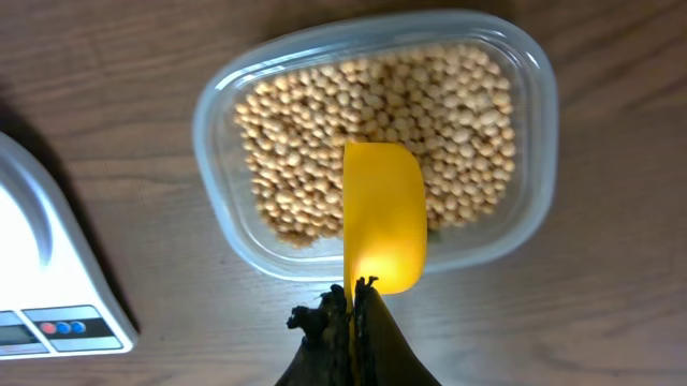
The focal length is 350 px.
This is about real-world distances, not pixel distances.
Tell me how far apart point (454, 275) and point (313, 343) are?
22.1cm

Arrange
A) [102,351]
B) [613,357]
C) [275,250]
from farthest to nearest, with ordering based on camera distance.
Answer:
[102,351]
[613,357]
[275,250]

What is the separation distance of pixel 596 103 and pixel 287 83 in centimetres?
18.6

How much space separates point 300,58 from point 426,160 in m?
0.078

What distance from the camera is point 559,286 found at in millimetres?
260

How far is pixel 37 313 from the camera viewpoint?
0.927 ft

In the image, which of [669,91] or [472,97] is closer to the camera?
[472,97]

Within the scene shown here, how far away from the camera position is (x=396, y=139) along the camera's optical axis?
17.3 centimetres

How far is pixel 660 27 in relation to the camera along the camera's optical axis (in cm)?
19.3

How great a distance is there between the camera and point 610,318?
0.876ft

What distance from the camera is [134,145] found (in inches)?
9.50

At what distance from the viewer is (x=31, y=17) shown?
214 millimetres

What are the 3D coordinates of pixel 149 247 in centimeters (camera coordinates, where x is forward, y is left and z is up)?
(27.4, 15.1, -4.4)

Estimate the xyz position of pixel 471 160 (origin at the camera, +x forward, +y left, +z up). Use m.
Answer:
(0.172, -0.065, 0.015)

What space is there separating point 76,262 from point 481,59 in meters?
0.301

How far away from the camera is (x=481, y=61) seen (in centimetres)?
15.4

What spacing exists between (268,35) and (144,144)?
0.380ft

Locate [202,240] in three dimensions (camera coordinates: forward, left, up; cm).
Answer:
(26.8, 10.6, -3.8)

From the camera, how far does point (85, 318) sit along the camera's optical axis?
0.923 feet

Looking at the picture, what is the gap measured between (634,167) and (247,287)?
0.945 ft

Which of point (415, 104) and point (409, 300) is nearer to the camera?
point (415, 104)

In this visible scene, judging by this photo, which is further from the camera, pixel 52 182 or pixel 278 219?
pixel 52 182

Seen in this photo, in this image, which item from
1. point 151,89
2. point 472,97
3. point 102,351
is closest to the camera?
point 472,97
